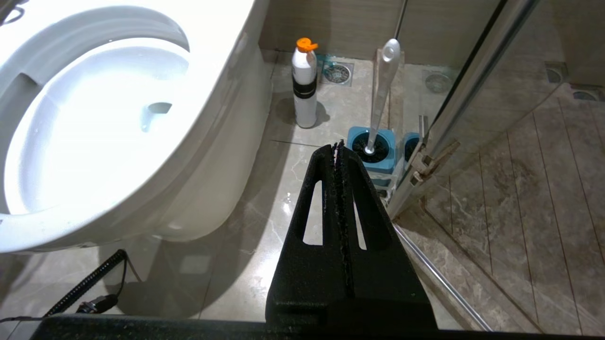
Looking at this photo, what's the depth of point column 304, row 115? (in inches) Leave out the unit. 32.6
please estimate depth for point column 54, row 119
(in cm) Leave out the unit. 52.1
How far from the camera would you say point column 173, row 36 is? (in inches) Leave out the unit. 21.2
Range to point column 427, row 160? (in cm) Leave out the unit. 44.1
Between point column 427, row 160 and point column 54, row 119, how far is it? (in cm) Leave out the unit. 62.0
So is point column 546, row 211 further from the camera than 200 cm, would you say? no
